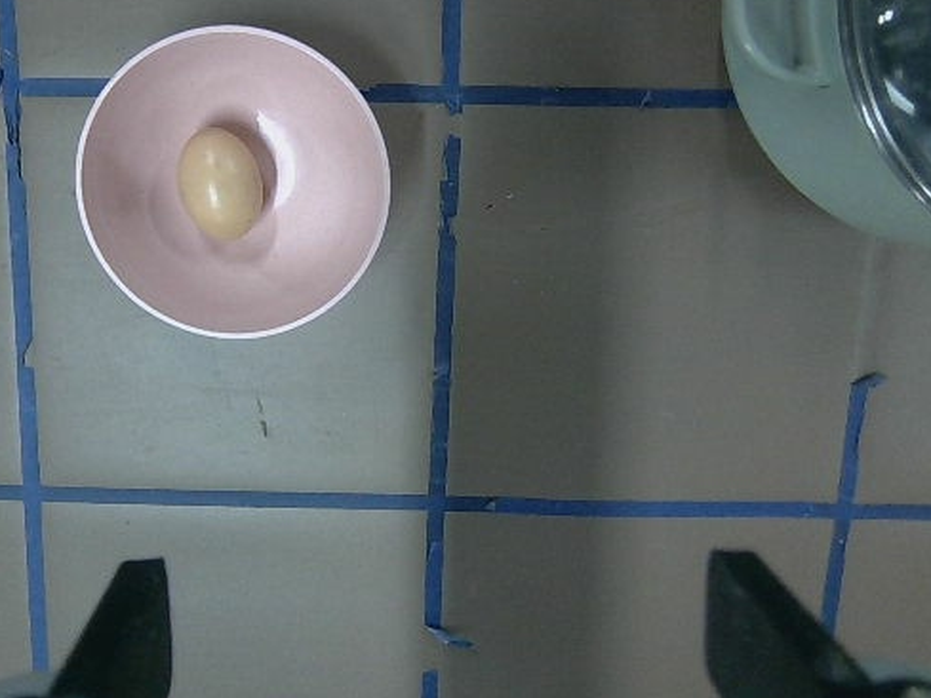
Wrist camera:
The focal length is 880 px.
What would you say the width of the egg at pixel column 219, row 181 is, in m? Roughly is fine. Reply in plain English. To fit around the egg at pixel column 219, row 181, the fingers should spread 0.04m.
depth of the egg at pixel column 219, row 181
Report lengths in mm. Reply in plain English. Seen from the camera, the egg at pixel column 219, row 181 lies at a depth of 442mm.
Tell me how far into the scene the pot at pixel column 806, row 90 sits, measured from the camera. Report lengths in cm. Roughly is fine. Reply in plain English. Measured from the camera, the pot at pixel column 806, row 90 is 37cm away.
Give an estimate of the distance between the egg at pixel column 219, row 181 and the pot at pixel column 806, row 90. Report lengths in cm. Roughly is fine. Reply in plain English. A straight line from the egg at pixel column 219, row 181 to the pot at pixel column 806, row 90 would be 27cm long.
